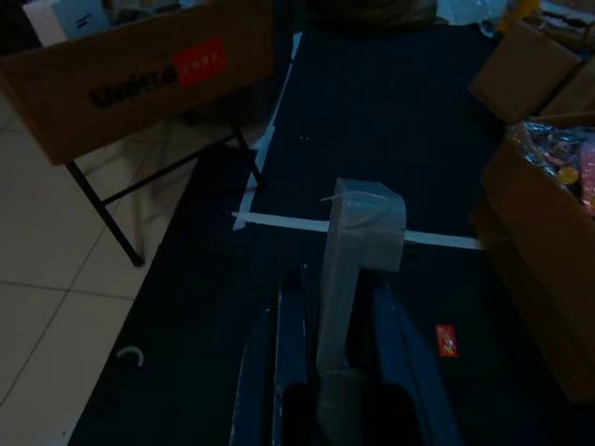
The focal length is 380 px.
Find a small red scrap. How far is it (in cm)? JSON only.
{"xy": [447, 339], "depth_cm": 78.8}
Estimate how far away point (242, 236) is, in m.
0.961
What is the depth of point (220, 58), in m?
0.674
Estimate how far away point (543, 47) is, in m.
1.015
